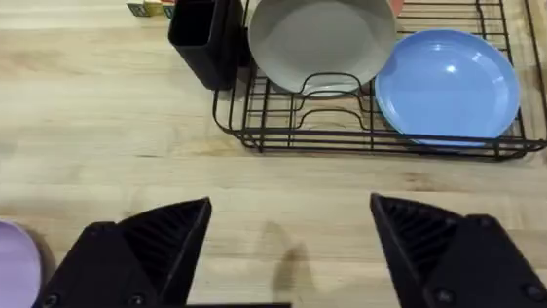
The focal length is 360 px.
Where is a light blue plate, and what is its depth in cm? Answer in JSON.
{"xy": [448, 88], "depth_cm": 47.6}
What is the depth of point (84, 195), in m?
0.492
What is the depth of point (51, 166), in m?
0.511
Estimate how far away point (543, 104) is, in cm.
48.7
